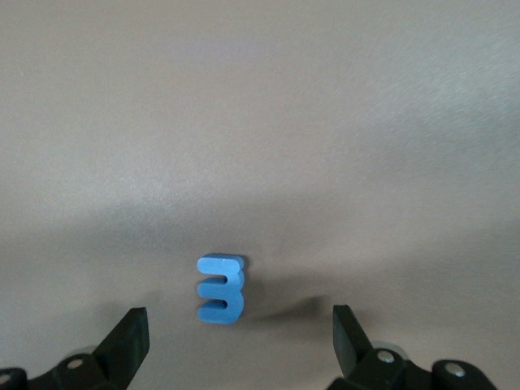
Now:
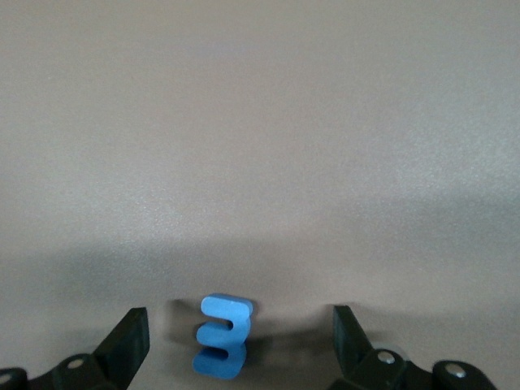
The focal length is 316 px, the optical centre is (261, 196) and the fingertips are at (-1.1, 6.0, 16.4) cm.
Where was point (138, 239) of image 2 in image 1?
[134, 215]
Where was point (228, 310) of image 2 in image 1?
[221, 266]
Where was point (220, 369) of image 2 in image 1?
[222, 316]
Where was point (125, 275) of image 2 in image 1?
[129, 248]
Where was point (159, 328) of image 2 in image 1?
[166, 288]
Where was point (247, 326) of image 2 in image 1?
[240, 278]
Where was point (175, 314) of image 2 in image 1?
[178, 273]
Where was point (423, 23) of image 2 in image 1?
out of view
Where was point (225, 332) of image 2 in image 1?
[221, 286]
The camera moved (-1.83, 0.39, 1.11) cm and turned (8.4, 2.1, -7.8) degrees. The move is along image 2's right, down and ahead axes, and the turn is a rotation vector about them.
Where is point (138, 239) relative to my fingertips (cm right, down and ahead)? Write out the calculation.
Same point in image 1: (134, 215)
Lens distortion: small
Corrected for the turn = (134, 215) rotated by (-8.4, -2.1, 7.8) degrees = (114, 244)
Disparity in x = 114 - 138 = -24 px
Pixels from centre = 114 - 261 = -147 px
Depth = (focal length * move right - pixels from centre * move ahead) / disparity = (316 * (-1.83) - (-147) * 1.11) / (-24) = (-578.28 - (-163.17)) / (-24) = -415.11 / (-24) = 17.3 cm
Right of the camera = (x - centre x) * depth / focal length = (138 - 261) * 17.3 / 316 = -6.7 cm
Down from the camera = (y - centre y) * depth / focal length = (239 - 196) * 17.3 / 316 = 2.4 cm
From the fingertips = (right, down, depth) - fingertips = (-6.7, 2.4, 17.3) - (-1.1, 6.0, 16.4) = (-5.6, -3.6, 0.9) cm
Is that point where the fingertips would close? no
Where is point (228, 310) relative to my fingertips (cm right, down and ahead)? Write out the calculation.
Same point in image 1: (221, 266)
Lens distortion: small
Corrected for the turn = (221, 266) rotated by (-8.4, -2.1, 7.8) degrees = (194, 310)
Disparity in x = 194 - 228 = -34 px
Pixels from centre = 194 - 261 = -67 px
Depth = (focal length * move right - pixels from centre * move ahead) / disparity = (316 * (-1.83) - (-67) * 1.11) / (-34) = (-578.28 - (-74.37)) / (-34) = -503.91 / (-34) = 14.8 cm
Right of the camera = (x - centre x) * depth / focal length = (228 - 261) * 14.8 / 316 = -1.5 cm
Down from the camera = (y - centre y) * depth / focal length = (310 - 196) * 14.8 / 316 = 5.3 cm
From the fingertips = (right, down, depth) - fingertips = (-1.5, 5.3, 14.8) - (-1.1, 6.0, 16.4) = (-0.4, -0.7, -1.6) cm
Is that point where the fingertips would close? yes
